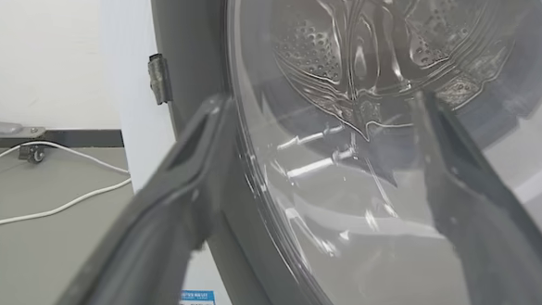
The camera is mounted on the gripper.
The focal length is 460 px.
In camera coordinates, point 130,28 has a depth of 44.4 centimetres.
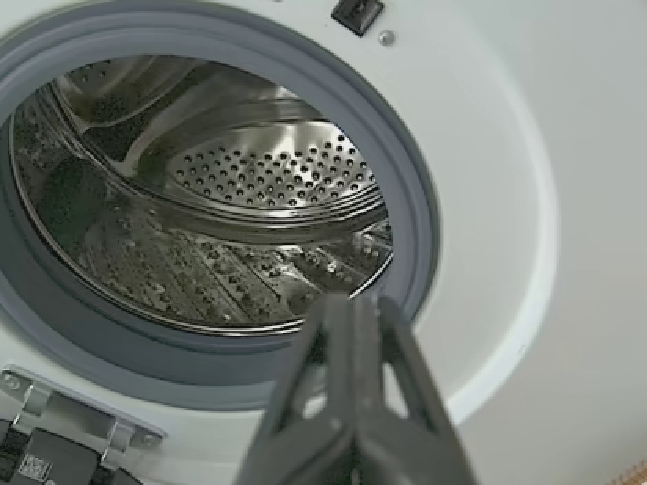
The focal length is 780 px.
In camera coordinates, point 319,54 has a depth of 45.2 centimetres.
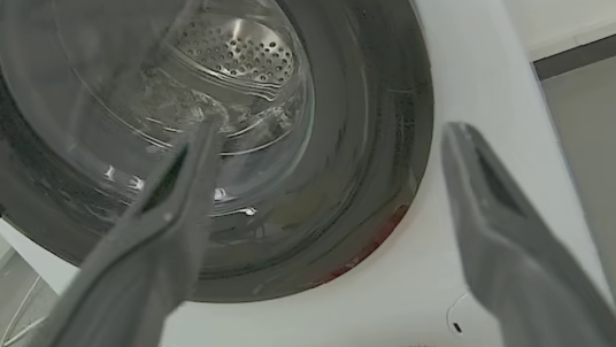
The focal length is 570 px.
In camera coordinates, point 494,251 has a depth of 8.8 centimetres.
